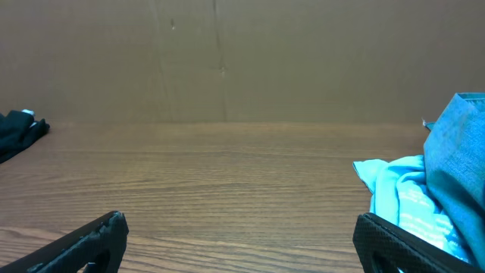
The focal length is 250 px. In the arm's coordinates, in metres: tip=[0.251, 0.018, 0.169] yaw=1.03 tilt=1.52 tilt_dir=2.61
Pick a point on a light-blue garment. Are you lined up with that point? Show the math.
Light-blue garment: at (395, 179)
Where the gripper would land if lowered straight down: below the image
Error right in the image ~ 0.213 m
Error up in the image ~ 0.216 m
Image right, in the arm's axes = (cos(yaw), sin(yaw)) = (cos(1.03), sin(1.03)) = (0.515, 0.857)
Image up, in the arm's axes = (-sin(yaw), cos(yaw)) = (-0.857, 0.515)
Move = error right * image right + error up * image up = 0.213 * (0.515, 0.857) + 0.216 * (-0.857, 0.515) = (-0.075, 0.294) m
Target = tip + move = (0.251, 0.018) + (-0.075, 0.294) = (0.176, 0.312) m
Length of the move = sqrt((-0.075)**2 + 0.294**2) = 0.303 m
Lined up (within 0.02 m)? 0.303 >= 0.02, so no
